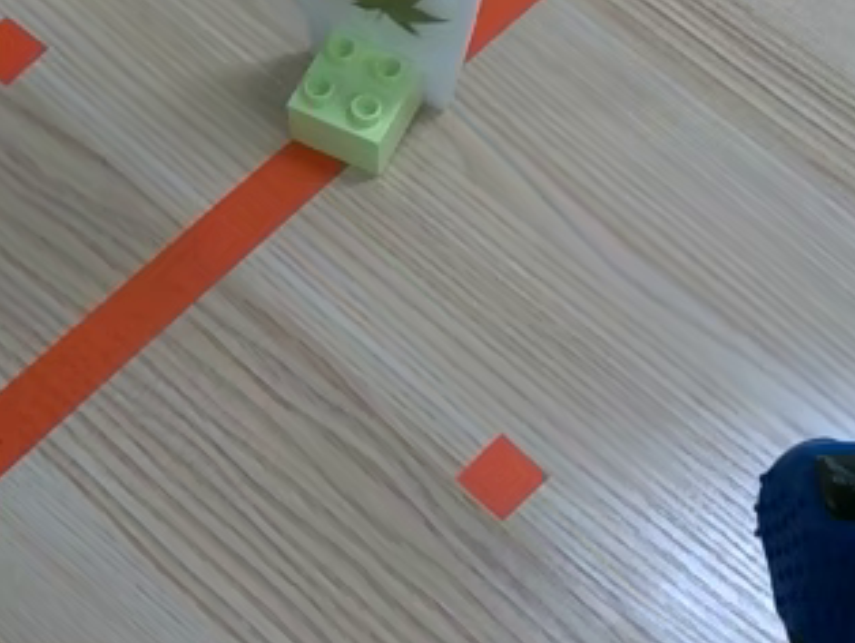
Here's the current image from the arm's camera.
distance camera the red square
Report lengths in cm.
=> Depth: 31.6 centimeters.
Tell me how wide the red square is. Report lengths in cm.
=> Around 2.0 centimeters, I'd say.
